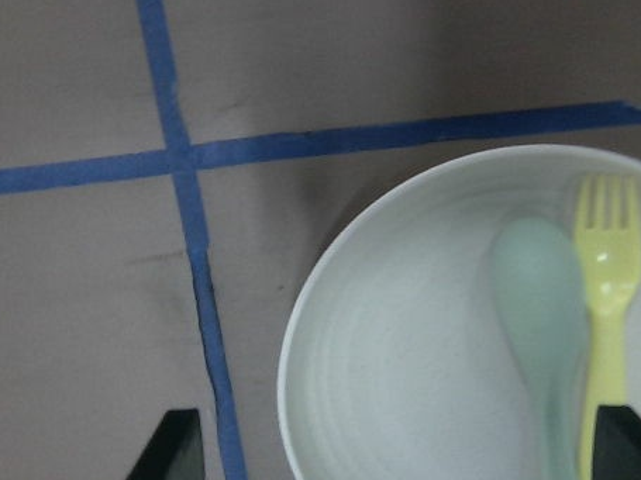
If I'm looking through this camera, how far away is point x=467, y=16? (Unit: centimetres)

24.6 centimetres

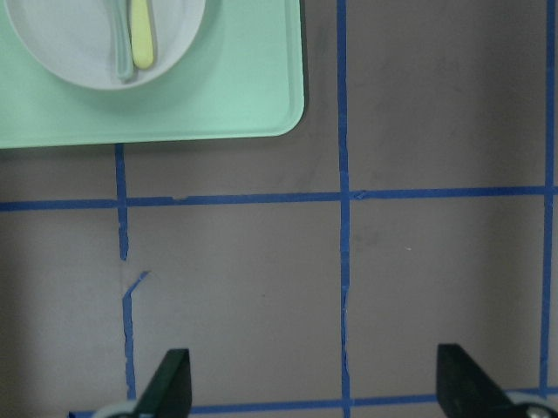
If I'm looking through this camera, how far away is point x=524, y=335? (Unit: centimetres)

47.7 centimetres

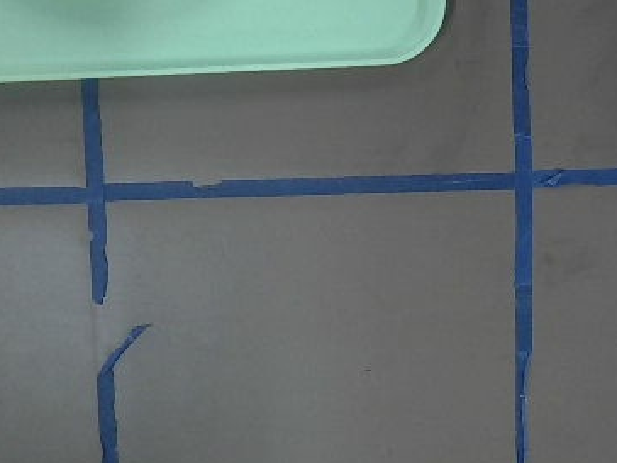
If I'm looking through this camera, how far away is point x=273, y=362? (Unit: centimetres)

46.8 centimetres

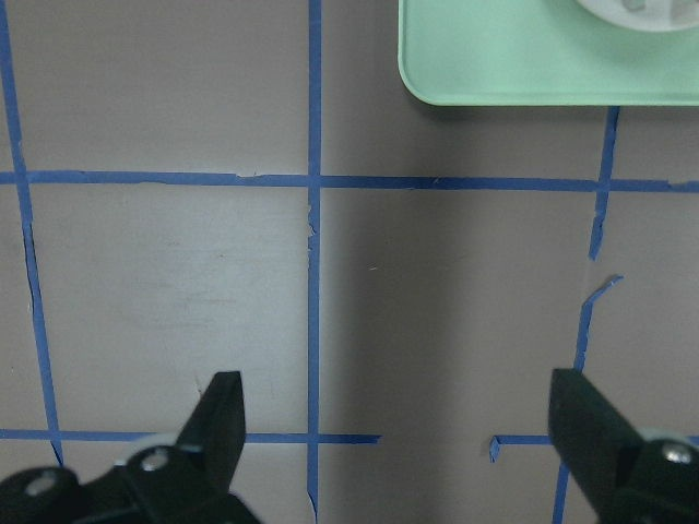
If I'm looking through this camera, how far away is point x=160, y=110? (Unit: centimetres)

40.2 centimetres

